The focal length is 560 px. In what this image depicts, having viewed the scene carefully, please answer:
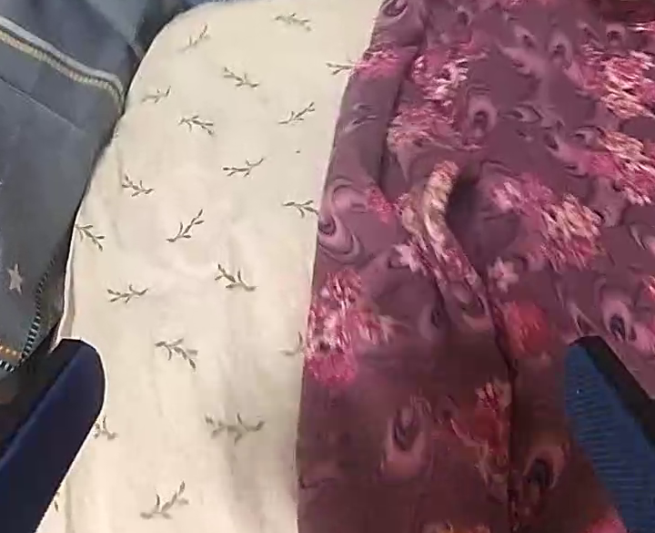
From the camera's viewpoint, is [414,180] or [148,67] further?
[148,67]

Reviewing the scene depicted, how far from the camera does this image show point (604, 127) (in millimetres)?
261

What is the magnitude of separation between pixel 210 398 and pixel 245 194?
0.359 feet

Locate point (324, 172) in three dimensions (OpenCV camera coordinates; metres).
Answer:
(-0.002, -0.049, 0.291)

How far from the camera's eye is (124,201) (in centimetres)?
30.5

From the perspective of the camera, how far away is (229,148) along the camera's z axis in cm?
30.9

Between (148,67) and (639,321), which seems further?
(148,67)

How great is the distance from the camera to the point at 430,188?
22.3 cm

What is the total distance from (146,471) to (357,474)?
101 millimetres

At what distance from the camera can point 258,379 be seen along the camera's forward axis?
24.3cm

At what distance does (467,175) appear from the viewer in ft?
0.78

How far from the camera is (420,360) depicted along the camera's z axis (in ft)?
0.68

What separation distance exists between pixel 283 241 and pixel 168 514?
140 mm

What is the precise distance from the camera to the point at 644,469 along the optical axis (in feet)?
0.25

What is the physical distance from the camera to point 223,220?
0.29 metres

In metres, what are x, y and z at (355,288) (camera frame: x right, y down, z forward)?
(0.011, 0.009, 0.228)

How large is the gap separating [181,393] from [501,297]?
14.5 cm

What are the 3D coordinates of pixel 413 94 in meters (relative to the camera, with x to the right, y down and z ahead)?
(0.045, -0.089, 0.279)

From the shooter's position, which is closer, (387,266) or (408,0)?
(387,266)

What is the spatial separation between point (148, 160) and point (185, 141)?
0.03 m

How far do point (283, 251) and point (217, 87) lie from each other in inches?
5.02
